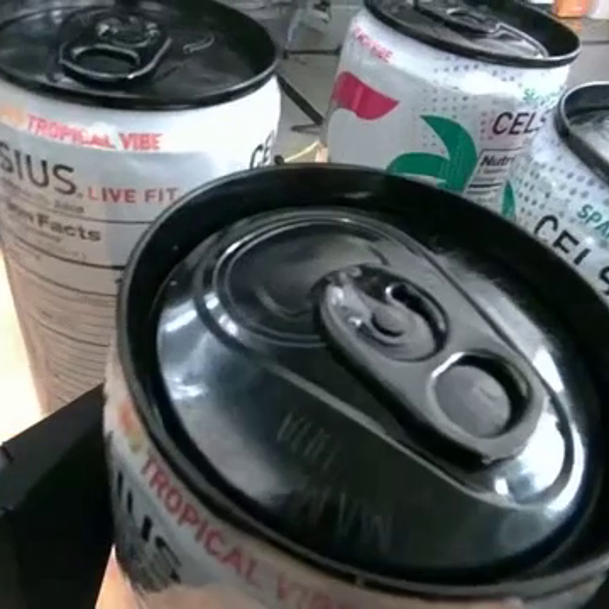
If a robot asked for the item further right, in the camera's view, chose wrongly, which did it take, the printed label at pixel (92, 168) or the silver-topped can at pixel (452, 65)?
the printed label

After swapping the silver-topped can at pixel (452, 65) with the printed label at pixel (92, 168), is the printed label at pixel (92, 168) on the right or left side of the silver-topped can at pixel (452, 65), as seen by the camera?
right

